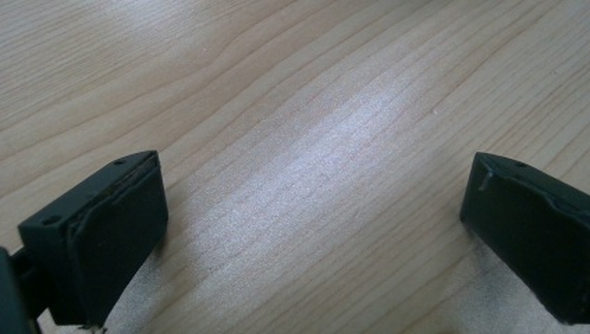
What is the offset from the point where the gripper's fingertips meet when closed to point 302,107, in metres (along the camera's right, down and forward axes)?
(-0.007, -0.024, 0.002)

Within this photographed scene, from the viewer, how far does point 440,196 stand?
10.1 cm

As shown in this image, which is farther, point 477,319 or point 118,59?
point 118,59

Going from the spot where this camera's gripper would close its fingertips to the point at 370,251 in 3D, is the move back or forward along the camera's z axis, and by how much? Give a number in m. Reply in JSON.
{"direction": "back", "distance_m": 0.018}

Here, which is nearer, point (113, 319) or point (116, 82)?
point (113, 319)

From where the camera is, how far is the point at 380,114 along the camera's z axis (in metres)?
0.113

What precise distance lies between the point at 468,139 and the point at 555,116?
0.038m

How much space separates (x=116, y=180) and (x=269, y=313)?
5.5 cm

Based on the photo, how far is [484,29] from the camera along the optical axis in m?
0.131

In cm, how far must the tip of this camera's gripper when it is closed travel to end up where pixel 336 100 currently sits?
2.8

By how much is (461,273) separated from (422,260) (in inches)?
0.48

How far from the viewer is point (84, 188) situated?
6.3 cm

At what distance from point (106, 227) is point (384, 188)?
0.080 metres

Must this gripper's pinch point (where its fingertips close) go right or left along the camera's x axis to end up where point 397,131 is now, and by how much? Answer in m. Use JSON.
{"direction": "right", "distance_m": 0.027}

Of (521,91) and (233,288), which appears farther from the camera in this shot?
(521,91)

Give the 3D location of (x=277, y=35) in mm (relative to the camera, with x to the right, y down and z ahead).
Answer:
(-7, -55, 127)

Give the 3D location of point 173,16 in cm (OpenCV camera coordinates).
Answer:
(-5.3, -6.5, 12.9)

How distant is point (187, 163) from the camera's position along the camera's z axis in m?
0.104

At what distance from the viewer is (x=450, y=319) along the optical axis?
0.087 meters

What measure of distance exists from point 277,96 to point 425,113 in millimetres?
56

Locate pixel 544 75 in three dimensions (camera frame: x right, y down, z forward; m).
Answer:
(0.101, -0.037, 0.122)

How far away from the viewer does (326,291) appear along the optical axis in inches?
3.51

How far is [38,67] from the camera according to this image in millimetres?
118

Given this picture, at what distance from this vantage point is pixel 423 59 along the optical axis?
124 mm

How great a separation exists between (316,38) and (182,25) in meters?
0.057
